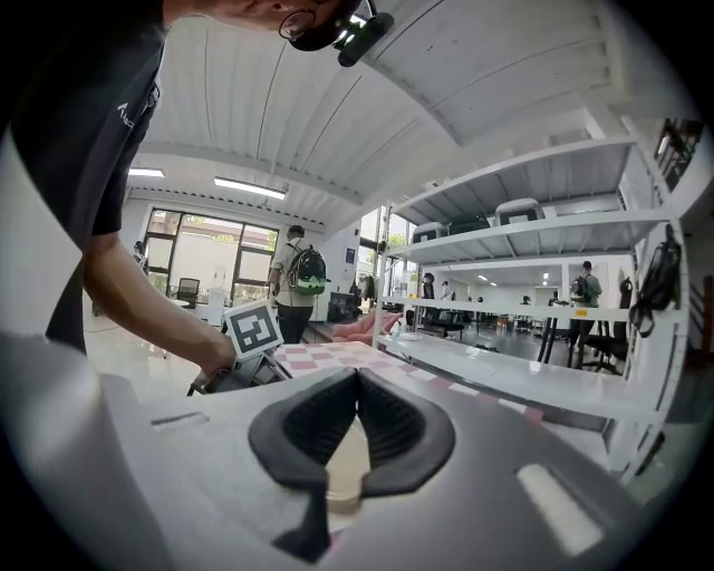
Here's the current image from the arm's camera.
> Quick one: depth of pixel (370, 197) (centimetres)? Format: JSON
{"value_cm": 295.3}
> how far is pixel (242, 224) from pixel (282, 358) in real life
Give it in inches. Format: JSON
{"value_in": 185.8}
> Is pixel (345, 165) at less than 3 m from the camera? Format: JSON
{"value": true}
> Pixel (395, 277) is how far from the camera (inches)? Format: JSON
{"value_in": 258.7}
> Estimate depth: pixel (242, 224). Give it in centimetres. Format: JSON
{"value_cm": 386.0}
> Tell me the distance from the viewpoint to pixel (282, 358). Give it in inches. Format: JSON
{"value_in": 22.0}
